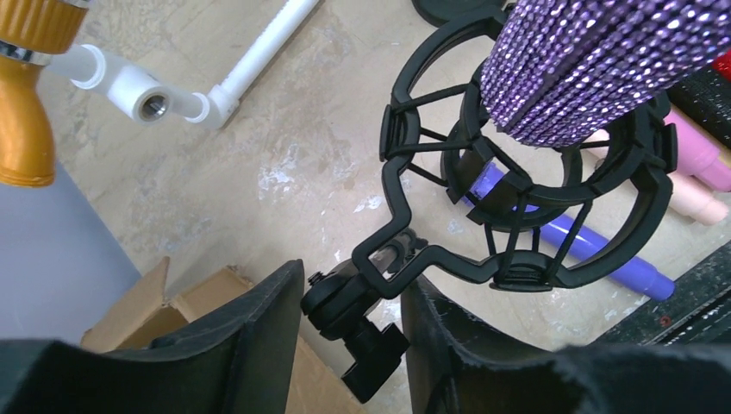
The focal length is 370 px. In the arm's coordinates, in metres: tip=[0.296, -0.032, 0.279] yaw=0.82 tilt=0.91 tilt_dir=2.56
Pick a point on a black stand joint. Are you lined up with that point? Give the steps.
Black stand joint: at (358, 323)
Spot straight below the gripper: (352, 270)
Offset right in the picture ≈ 0.012 m
Offset up in the picture ≈ -0.011 m
Picture right, in the arm's axes = (cos(yaw), sin(yaw)) = (cos(0.82), sin(0.82)) = (0.682, 0.731)
Picture up, in the arm's axes = (-sin(yaw), cos(yaw)) = (-0.731, 0.682)
Move = offset right · picture right + offset up · picture up = 0.012 · (0.682, 0.731) + (-0.011) · (-0.731, 0.682) = (0.016, 0.001) m
Target = tip + move = (0.296, -0.032) + (0.016, 0.001) = (0.312, -0.031) m
Length of the move = √(0.016² + 0.001²) = 0.016 m
Lined up (within 0.02 m)? 0.016 < 0.02, so yes
